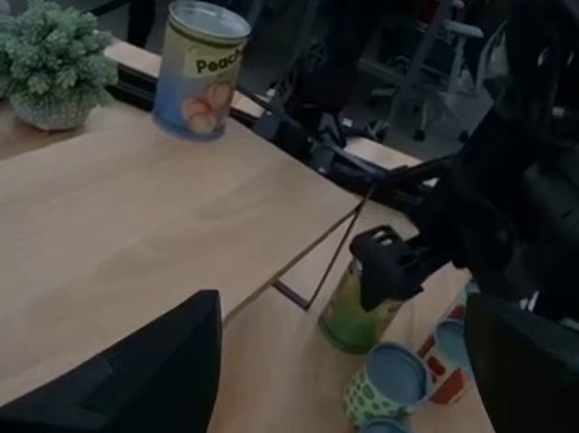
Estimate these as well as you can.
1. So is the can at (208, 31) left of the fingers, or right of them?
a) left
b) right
a
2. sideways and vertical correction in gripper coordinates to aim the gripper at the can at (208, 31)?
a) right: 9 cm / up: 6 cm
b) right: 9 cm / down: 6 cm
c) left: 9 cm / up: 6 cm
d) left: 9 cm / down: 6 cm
c
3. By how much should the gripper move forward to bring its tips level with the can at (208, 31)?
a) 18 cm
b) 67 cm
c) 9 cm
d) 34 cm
d
